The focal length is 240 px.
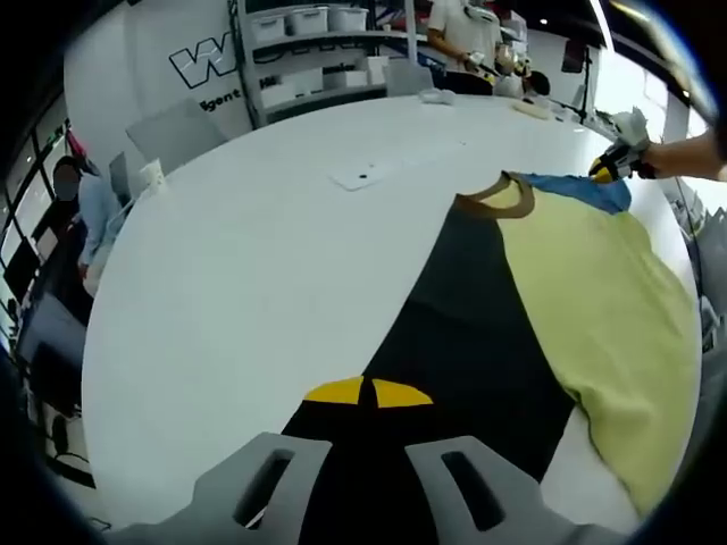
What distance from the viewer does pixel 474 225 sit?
21.2 centimetres

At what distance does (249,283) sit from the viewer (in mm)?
192

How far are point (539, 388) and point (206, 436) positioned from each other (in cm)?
21.9

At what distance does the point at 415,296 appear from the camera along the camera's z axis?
0.549 ft

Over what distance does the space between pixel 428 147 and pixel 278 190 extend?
25.4 cm

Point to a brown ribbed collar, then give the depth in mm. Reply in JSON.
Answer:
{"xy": [511, 201], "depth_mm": 237}

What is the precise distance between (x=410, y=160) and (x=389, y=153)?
4.4cm

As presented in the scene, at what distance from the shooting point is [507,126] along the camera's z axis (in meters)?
0.503

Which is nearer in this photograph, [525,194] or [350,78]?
[525,194]

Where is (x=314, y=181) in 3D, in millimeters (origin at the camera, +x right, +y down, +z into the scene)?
(-73, -122, 302)

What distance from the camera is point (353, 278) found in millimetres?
186

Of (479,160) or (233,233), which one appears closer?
(233,233)

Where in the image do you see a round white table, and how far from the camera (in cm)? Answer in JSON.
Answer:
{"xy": [262, 261], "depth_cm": 20.7}

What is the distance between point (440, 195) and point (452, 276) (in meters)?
0.122

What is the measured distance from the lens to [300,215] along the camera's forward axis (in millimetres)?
251

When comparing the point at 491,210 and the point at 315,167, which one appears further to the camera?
the point at 315,167

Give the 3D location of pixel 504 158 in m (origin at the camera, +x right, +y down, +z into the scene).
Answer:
(0.238, -0.198, 0.337)

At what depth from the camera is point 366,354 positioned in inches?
5.69

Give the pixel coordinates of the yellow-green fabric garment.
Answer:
[613, 294]

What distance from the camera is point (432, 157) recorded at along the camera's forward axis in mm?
331
